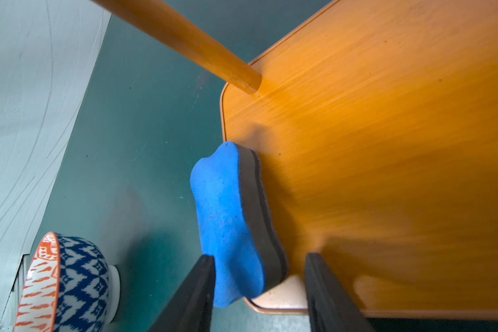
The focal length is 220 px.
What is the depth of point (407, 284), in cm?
8.3
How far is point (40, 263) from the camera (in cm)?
21.8
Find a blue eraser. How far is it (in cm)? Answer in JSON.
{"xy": [237, 234], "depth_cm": 10.6}
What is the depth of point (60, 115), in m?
0.457
